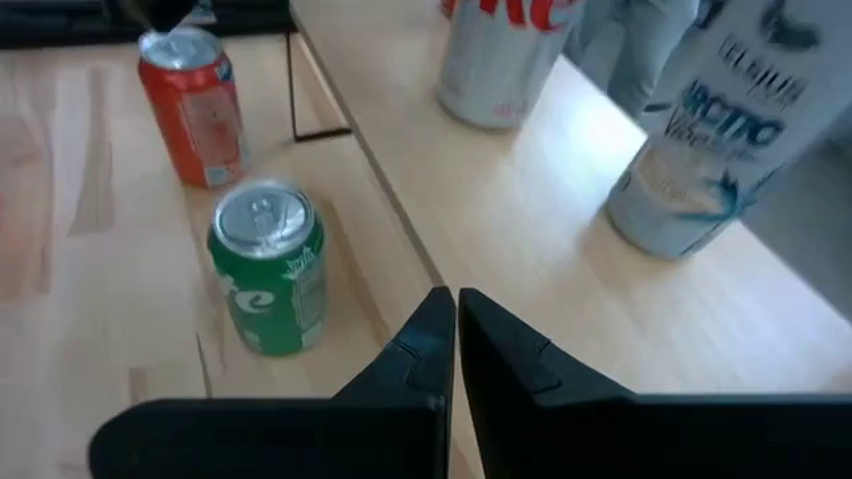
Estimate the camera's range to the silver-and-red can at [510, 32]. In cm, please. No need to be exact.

About 23 cm from the camera.

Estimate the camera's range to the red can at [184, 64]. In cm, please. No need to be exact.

About 30 cm from the camera.

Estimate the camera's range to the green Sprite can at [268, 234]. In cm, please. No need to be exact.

About 23 cm from the camera.

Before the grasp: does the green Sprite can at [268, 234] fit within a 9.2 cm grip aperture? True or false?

true

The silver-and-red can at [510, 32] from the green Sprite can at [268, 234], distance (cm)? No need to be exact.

17 cm

